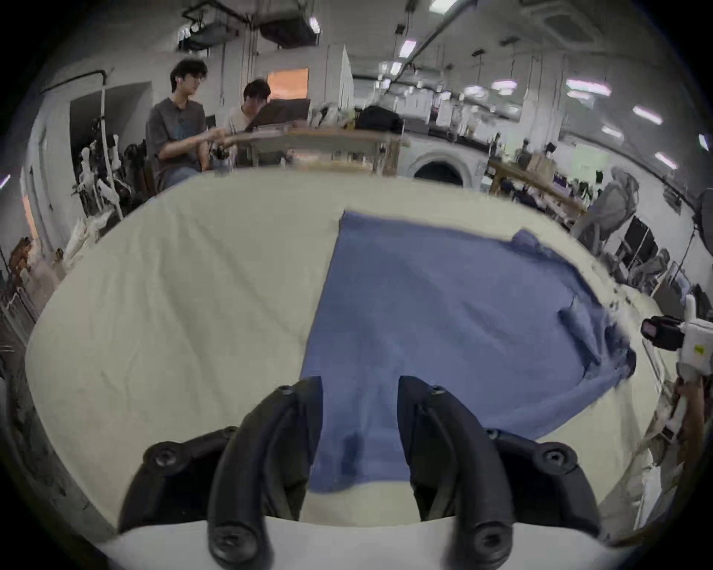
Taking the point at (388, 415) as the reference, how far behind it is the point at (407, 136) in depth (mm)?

812 mm.

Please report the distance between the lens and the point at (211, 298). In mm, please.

233 mm.

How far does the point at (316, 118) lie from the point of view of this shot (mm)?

918 mm.

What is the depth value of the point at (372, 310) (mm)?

251 mm.

